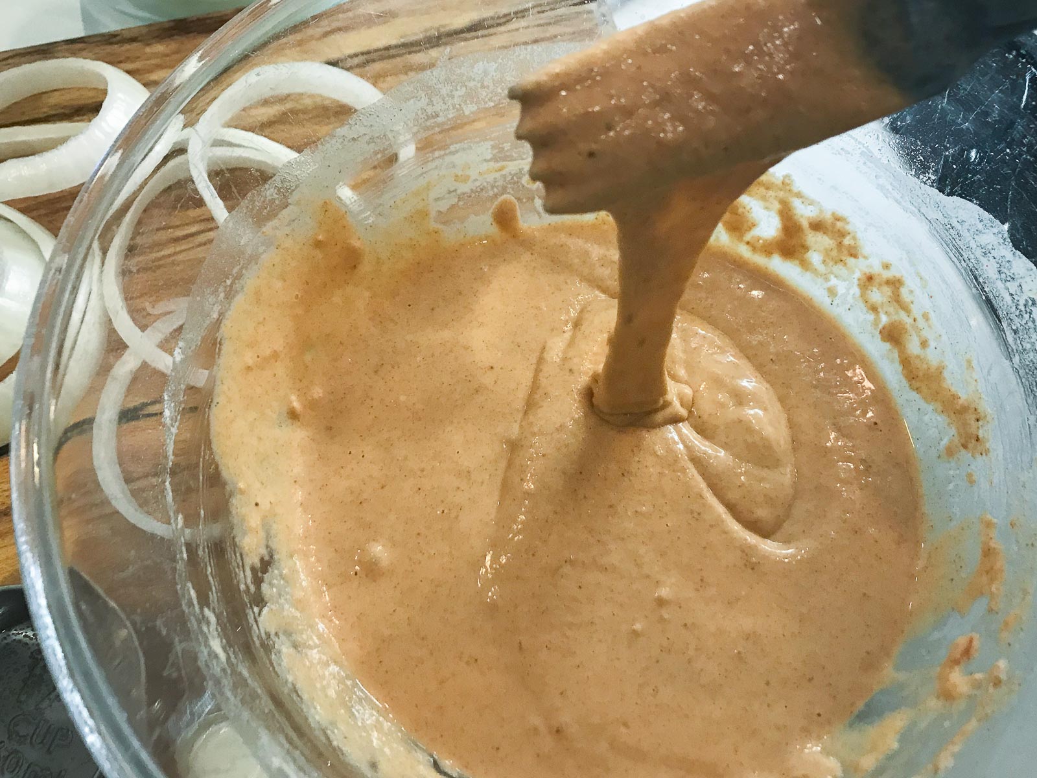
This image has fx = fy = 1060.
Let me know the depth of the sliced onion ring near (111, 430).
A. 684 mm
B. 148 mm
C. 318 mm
C
